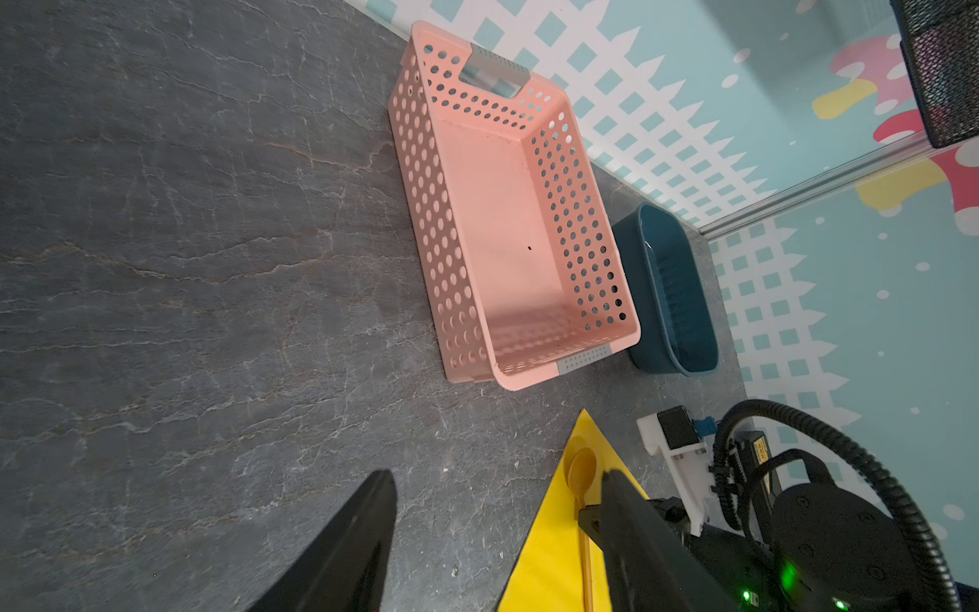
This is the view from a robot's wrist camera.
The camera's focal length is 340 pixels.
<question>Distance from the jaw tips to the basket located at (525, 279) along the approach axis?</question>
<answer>30.5 centimetres.</answer>
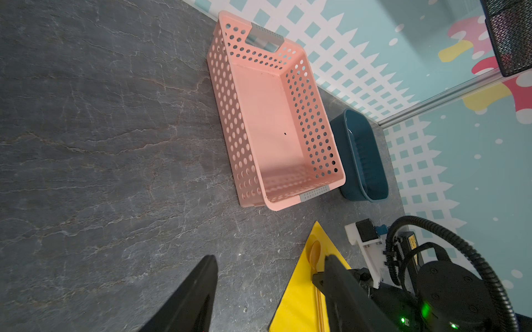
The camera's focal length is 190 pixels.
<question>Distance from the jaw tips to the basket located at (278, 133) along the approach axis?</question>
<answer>32.7 centimetres.</answer>
